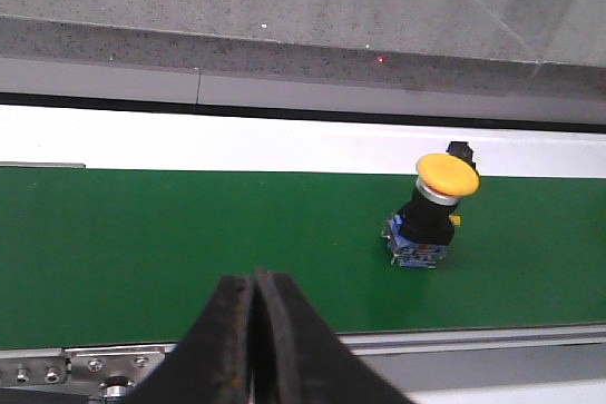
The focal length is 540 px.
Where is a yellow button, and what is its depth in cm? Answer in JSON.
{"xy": [443, 173], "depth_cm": 33.5}
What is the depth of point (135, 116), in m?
0.583
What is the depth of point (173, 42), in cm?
54.0
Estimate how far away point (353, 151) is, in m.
0.594
